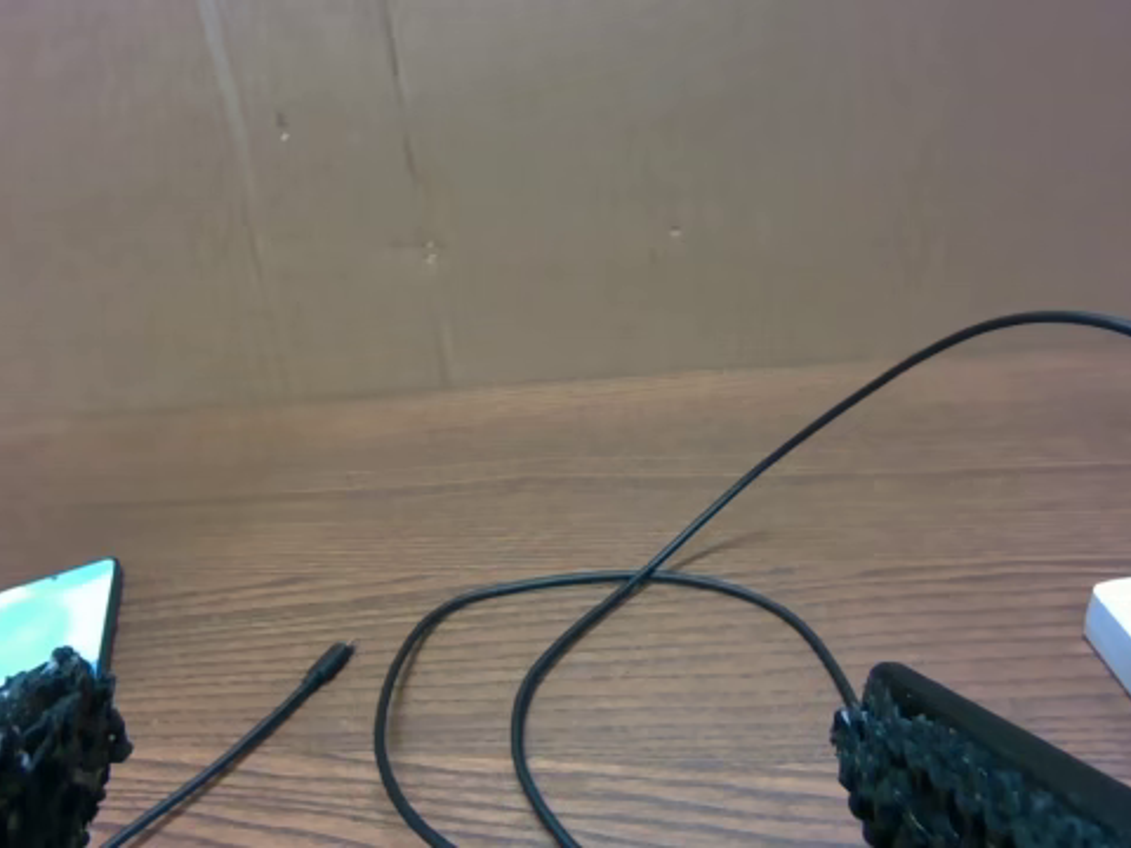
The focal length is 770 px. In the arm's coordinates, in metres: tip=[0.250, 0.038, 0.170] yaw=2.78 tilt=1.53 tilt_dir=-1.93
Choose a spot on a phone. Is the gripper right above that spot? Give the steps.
Phone: pixel (50, 613)
Spot straight below the gripper: below the image
Offset right in the image ≈ -0.278 m
Offset up in the image ≈ 0.264 m
Image right, in the arm's axes = (cos(yaw), sin(yaw)) = (cos(2.78), sin(2.78)) = (-0.935, 0.354)
Image up, in the arm's axes = (-sin(yaw), cos(yaw)) = (-0.354, -0.935)
Move = offset right × image right + offset up × image up = -0.278 × (-0.935, 0.354) + 0.264 × (-0.354, -0.935) = (0.166, -0.345) m
Target = tip + move = (0.250, 0.038) + (0.166, -0.345) = (0.416, -0.307) m
Length of the move = √(0.166² + (-0.345)²) = 0.383 m
Lined up (within 0.02 m)? 0.383 ≥ 0.02, so no
